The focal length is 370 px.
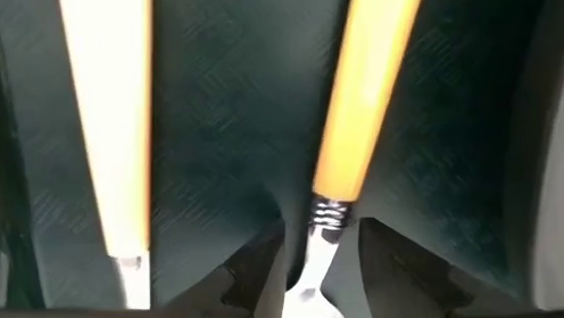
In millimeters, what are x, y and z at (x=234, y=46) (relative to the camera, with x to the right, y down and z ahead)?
(-12, -29, 95)

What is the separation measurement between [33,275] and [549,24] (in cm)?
14.5

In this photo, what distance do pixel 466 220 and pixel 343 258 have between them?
0.142ft

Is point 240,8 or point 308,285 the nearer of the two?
point 240,8

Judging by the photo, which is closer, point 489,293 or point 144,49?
point 489,293

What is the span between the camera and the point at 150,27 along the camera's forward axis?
3.27 inches

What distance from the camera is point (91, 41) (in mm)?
78

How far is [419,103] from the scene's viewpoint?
0.344 feet

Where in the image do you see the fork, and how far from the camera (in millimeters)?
(106, 98), 82 millimeters

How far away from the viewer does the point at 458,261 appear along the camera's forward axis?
0.405 ft

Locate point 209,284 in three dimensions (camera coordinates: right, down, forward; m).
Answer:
(-0.013, 0.022, 0.065)

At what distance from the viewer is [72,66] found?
0.082 m

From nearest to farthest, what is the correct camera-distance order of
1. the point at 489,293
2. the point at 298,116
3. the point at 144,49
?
the point at 489,293, the point at 144,49, the point at 298,116

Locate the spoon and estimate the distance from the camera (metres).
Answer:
(357, 88), 0.087 metres

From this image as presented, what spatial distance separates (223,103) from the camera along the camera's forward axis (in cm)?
9.8

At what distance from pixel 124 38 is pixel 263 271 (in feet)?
0.186

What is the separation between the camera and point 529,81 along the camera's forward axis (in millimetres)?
83

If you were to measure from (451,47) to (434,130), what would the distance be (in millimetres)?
24

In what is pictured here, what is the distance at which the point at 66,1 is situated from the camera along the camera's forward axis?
0.076m
